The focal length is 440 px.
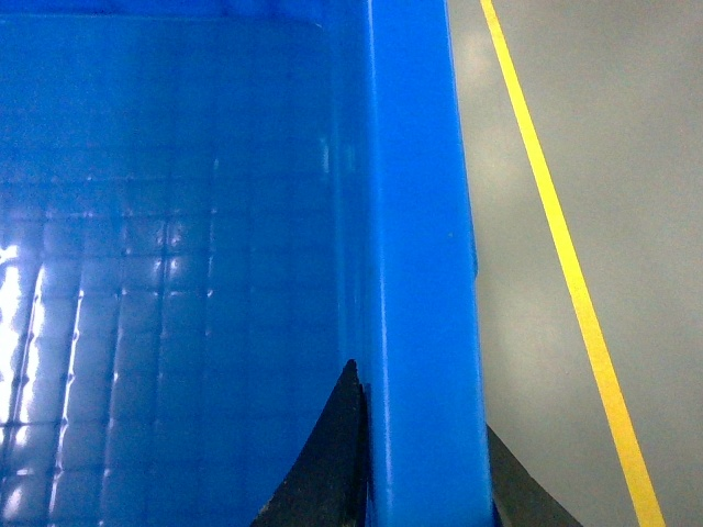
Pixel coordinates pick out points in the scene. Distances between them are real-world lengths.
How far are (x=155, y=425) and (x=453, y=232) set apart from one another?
0.19 m

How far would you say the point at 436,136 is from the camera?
0.246ft

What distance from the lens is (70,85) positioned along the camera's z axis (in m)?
0.25

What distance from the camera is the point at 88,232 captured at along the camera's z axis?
23.1 cm

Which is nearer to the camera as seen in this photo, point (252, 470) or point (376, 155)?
point (376, 155)

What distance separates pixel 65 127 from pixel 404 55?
0.24 metres

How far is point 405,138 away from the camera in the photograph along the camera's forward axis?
0.07 m

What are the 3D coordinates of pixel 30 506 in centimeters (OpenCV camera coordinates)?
(-15.2, 10.8, 20.1)

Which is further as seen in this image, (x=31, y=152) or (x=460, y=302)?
(x=31, y=152)

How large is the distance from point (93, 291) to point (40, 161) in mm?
82

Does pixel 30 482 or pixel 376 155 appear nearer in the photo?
pixel 376 155

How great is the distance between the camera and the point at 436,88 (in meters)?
0.08

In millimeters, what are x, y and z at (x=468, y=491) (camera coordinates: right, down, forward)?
(15, 30, 61)

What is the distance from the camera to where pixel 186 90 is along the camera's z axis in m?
0.25

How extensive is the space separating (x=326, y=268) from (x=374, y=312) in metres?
0.16

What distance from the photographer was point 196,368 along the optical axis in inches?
8.39

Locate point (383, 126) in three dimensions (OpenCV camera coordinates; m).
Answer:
(0.004, -0.025, 0.075)

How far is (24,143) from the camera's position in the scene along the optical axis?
0.790ft

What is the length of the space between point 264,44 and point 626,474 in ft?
4.14

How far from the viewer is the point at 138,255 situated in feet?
0.74

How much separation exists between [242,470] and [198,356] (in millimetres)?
58
